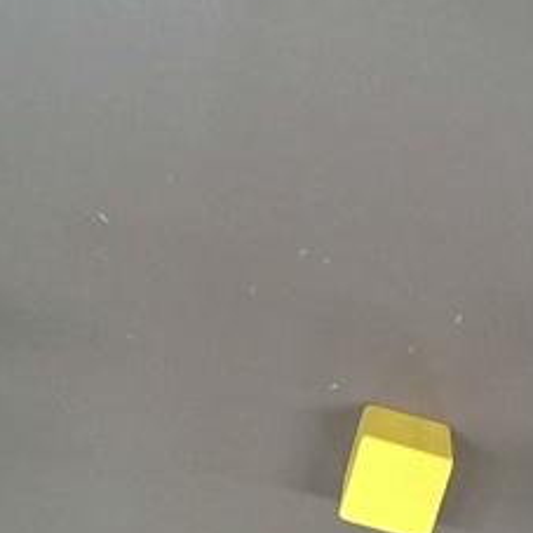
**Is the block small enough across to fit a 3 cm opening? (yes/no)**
No

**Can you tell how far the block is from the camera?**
Approximately 46.6 cm

